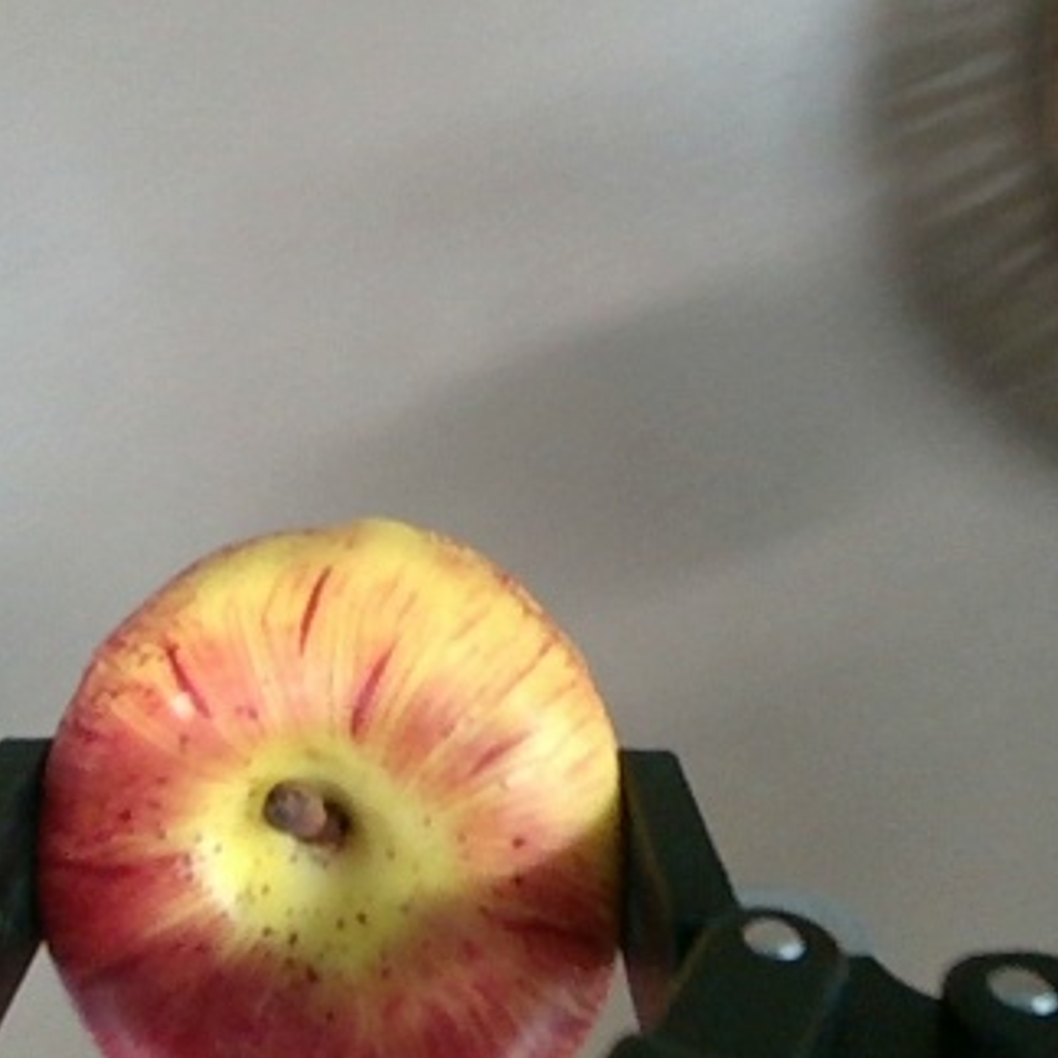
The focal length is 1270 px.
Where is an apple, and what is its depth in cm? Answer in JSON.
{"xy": [328, 866], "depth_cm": 13.6}
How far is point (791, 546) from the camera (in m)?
0.368
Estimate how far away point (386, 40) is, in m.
0.342
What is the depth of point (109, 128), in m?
0.336
